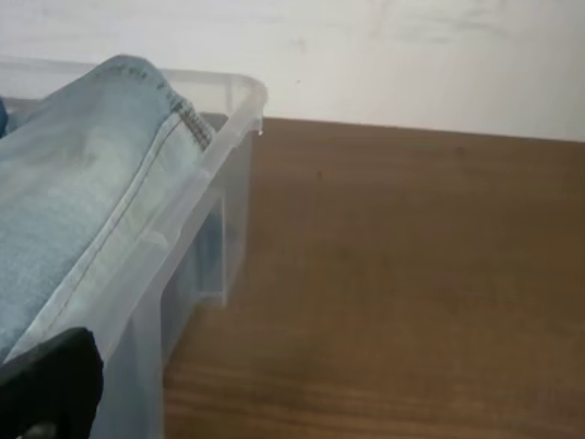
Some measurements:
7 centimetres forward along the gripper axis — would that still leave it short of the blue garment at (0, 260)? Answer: yes
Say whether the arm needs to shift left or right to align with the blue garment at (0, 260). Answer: Left for the blue garment at (0, 260).
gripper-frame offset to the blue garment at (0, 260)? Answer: It's 13.0 centimetres to the left, 3.7 centimetres down and 8.5 centimetres forward in the gripper's frame.
